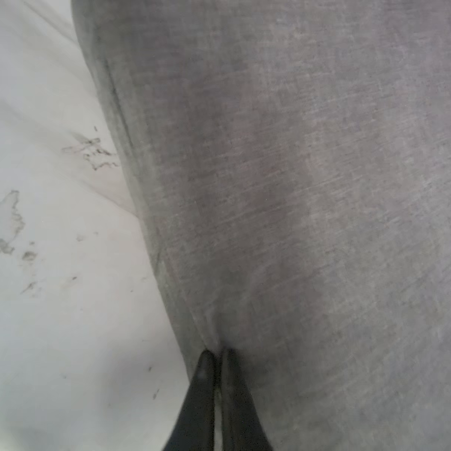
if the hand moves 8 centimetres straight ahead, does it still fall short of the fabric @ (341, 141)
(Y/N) N
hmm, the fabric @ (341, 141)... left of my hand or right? right
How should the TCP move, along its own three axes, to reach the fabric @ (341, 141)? 4.9 centimetres to the right / 6.9 centimetres up / 4.5 centimetres forward
